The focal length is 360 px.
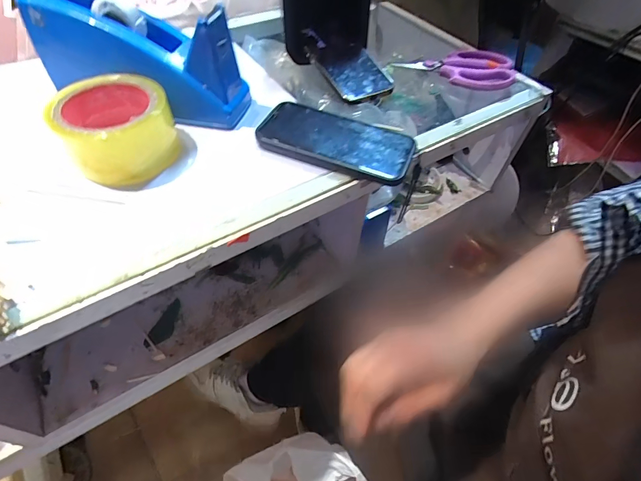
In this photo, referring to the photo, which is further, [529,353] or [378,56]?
[378,56]

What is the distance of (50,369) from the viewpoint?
0.390 m

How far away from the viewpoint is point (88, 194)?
0.324 metres

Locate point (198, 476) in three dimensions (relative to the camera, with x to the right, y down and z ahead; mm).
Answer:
(-286, 553, 837)

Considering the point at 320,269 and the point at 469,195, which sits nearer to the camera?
the point at 320,269

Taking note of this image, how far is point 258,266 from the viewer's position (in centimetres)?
47.7

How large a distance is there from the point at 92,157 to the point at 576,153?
84.9cm

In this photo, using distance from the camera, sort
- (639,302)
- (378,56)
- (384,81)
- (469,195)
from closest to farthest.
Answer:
(639,302) < (384,81) < (469,195) < (378,56)

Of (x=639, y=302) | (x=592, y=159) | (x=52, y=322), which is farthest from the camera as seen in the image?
(x=592, y=159)

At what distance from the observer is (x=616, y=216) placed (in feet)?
0.852

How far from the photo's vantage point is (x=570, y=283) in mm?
326

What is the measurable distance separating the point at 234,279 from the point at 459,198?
1.232 feet

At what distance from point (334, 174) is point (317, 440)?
1.657 feet

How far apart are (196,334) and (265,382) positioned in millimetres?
337

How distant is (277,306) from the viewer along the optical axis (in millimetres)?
449

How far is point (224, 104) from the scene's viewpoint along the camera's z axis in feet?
1.240

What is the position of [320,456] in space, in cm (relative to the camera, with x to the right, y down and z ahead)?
(0.0, 36.5, 60.2)

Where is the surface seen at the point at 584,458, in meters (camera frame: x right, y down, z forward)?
(0.160, 0.132, 0.216)

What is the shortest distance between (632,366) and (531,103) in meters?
0.355

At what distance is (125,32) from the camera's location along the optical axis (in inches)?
13.87

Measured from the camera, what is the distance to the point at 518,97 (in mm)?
457

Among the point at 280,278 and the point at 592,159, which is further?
the point at 592,159

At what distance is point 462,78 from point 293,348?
53.2cm
